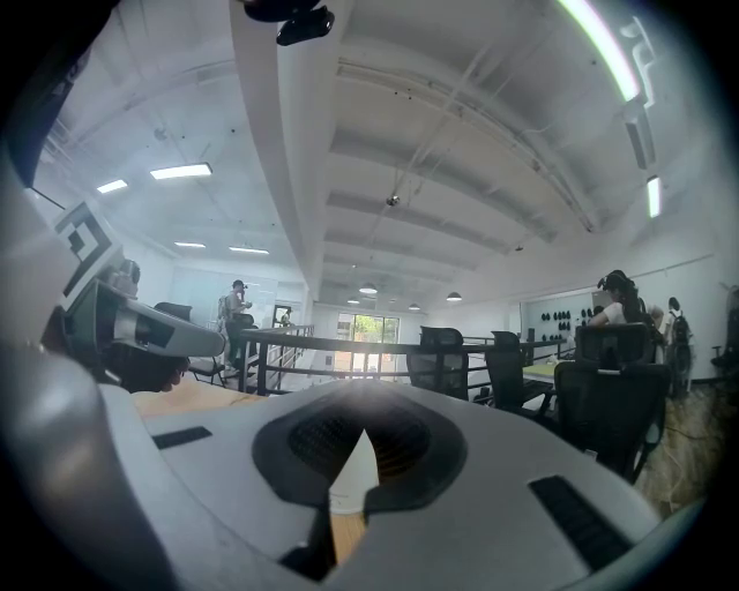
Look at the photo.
Checking the surface at (352, 155) against the surface at (382, 196), the one with less depth is the surface at (352, 155).
The estimated distance from the surface at (352, 155) to the surface at (392, 225) is 7.3 feet.
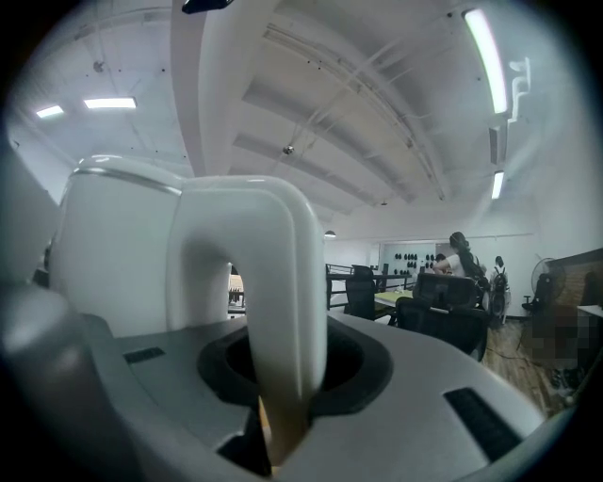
Checking the surface at (306, 134) against the surface at (271, 170), the one with less depth is the surface at (306, 134).
The estimated distance from the surface at (271, 170) to the surface at (285, 157) is 2.5 feet.
